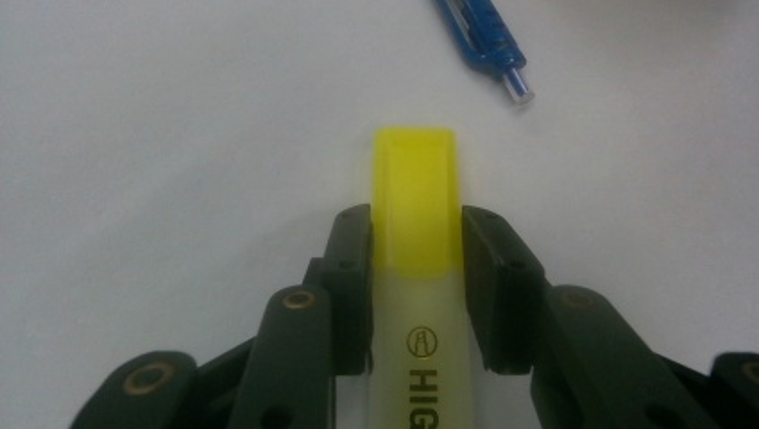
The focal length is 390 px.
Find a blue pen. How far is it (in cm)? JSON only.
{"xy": [491, 52], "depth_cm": 12.3}
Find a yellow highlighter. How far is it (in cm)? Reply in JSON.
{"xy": [419, 381], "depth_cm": 7.8}
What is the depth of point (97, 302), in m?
0.107
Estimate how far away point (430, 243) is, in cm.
8.5
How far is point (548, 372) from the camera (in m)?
0.067
